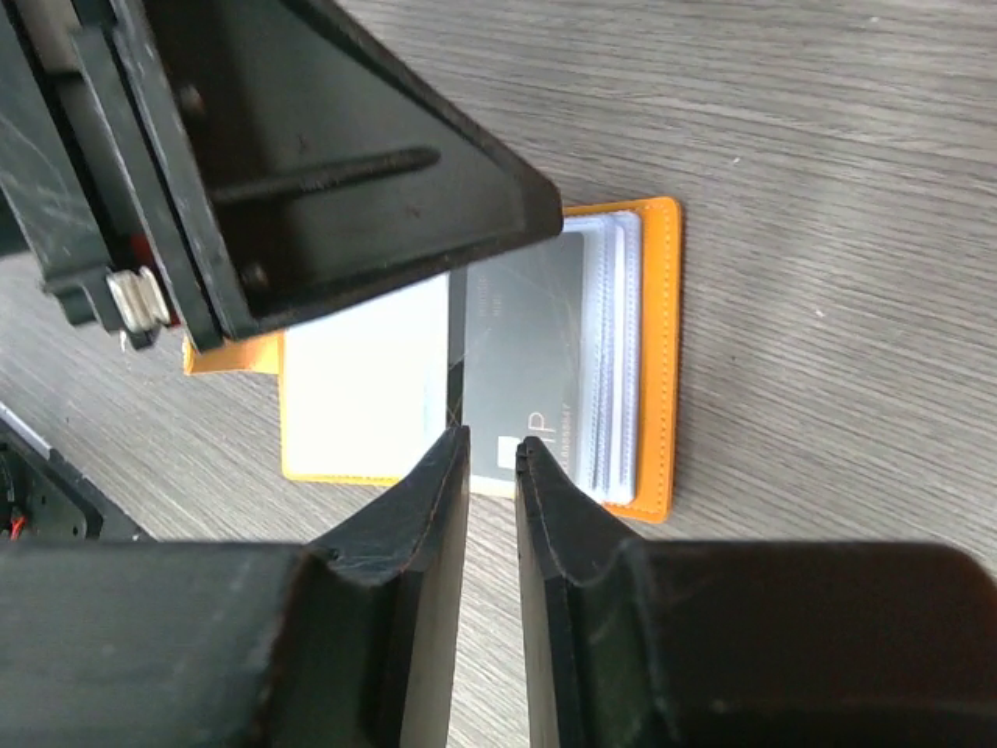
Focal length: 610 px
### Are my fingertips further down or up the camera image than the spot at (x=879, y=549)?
up

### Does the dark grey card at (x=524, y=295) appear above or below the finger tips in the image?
above

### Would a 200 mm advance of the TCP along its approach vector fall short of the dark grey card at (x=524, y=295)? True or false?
false

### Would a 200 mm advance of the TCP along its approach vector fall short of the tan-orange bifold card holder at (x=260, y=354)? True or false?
false

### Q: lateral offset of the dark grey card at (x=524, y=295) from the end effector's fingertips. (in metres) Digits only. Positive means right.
+0.011

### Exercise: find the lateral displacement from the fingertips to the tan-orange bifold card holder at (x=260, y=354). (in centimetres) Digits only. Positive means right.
-9.5

